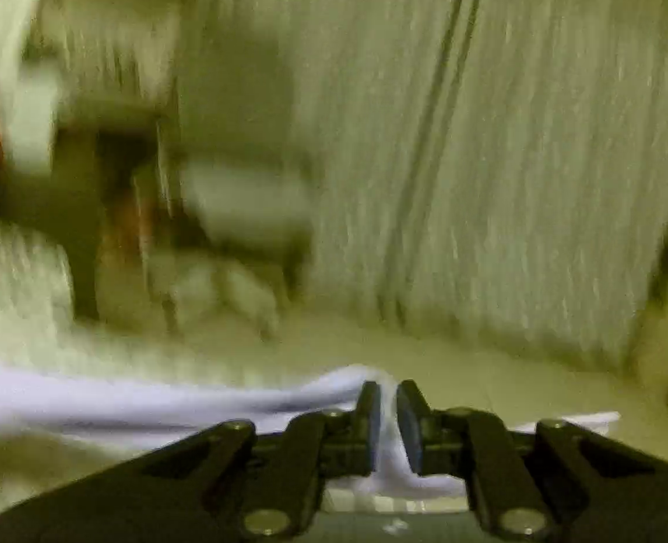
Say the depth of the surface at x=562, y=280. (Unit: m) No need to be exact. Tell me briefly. It's roughly 1.7 metres from the lens.
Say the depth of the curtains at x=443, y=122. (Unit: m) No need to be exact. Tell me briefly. It's roughly 1.6 metres from the lens.
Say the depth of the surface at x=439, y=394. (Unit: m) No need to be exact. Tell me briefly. It's roughly 1.3 metres from the lens.
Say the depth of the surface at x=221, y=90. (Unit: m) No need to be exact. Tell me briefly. It's roughly 1.6 metres from the lens.
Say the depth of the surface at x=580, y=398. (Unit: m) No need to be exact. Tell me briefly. It's roughly 1.4 metres from the lens.
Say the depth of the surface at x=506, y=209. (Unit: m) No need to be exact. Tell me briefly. It's roughly 1.7 metres from the lens.
